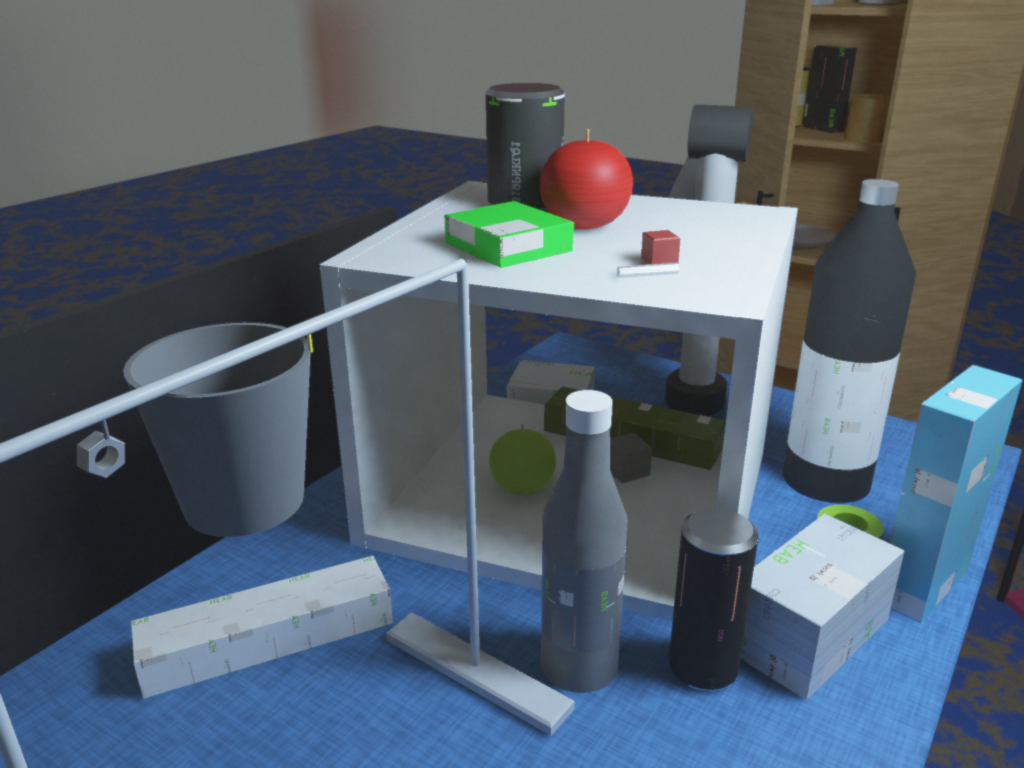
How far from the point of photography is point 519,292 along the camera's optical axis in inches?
25.07

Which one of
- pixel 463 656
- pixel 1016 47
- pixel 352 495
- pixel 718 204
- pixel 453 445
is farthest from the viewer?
pixel 1016 47

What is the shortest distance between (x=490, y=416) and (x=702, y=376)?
10.04 inches

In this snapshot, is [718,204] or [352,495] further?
[718,204]

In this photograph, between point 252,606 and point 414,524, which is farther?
point 414,524

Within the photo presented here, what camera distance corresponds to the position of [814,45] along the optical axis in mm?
1996

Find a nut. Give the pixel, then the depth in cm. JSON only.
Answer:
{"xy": [90, 451], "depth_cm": 35.3}

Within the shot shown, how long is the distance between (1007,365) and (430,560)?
2655mm

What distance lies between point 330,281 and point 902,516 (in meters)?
0.495

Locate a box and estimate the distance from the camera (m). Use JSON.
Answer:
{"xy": [949, 485], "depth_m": 0.654}

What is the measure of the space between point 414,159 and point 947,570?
211.23 inches

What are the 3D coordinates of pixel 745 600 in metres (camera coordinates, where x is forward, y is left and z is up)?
(0.615, -0.166, -0.154)

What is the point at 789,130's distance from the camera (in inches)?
69.30

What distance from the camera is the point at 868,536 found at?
2.292 feet

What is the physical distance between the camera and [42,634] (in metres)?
1.039

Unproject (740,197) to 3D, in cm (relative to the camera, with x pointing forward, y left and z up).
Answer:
(200.6, -53.0, 43.3)

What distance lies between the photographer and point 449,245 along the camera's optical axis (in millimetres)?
734

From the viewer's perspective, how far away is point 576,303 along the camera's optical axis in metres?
0.624

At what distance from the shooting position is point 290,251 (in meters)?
1.213
